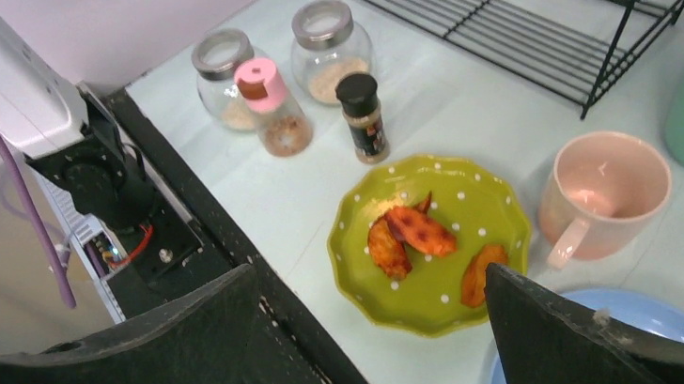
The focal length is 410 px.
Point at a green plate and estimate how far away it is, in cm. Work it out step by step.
Location: (475, 208)
Edge pixels: (335, 220), (526, 267)
Span in pixels = √((526 − 335)² + (267 − 220)²) = 197 px
True span ≈ 19.0 cm
Depth = focal length × true span / span in pixels = 410 × 19.0 / 197 = 39.5 cm
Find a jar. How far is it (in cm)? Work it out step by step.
Location: (332, 46)
Edge pixels: (291, 52), (371, 52)
Span in pixels = 371 − 291 = 80 px
True span ≈ 9.4 cm
Depth = focal length × true span / span in pixels = 410 × 9.4 / 80 = 48.2 cm
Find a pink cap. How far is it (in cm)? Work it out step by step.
Location: (256, 77)
Edge pixels: (248, 60), (273, 109)
Span in pixels = √((273 − 248)² + (109 − 60)²) = 55 px
True span ≈ 5.7 cm
Depth = focal length × true span / span in pixels = 410 × 5.7 / 55 = 42.5 cm
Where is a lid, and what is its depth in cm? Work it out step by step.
Location: (224, 51)
Edge pixels: (200, 75), (244, 33)
Span in pixels = √((244 − 200)² + (75 − 33)²) = 61 px
True span ≈ 7.1 cm
Depth = focal length × true span / span in pixels = 410 × 7.1 / 61 = 47.7 cm
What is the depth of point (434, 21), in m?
0.564
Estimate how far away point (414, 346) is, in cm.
37.1
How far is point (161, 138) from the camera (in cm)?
55.6
